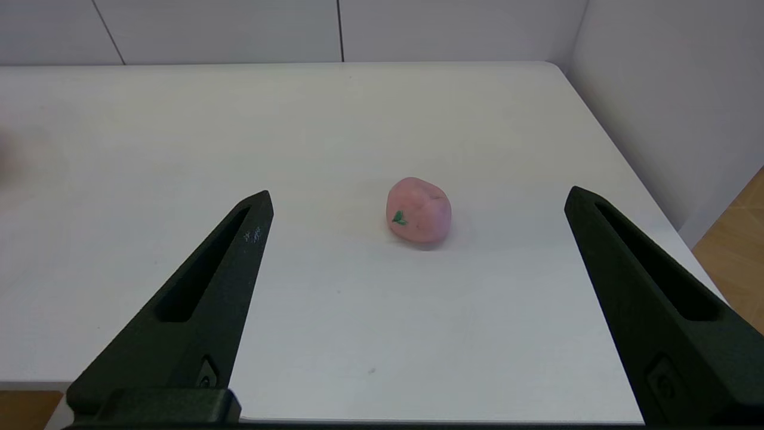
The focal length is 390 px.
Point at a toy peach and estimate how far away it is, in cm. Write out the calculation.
Pixel: (419, 210)
Edge pixels: (387, 200), (451, 226)
Span in the image = √((451 − 387)² + (226 − 200)²) = 69 px
Actual span ≈ 5.8 cm
Depth = focal length × actual span / span in the image = 390 × 5.8 / 69 = 32.8 cm
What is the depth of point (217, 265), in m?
0.094
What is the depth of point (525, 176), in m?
0.409
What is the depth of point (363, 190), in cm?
39.6
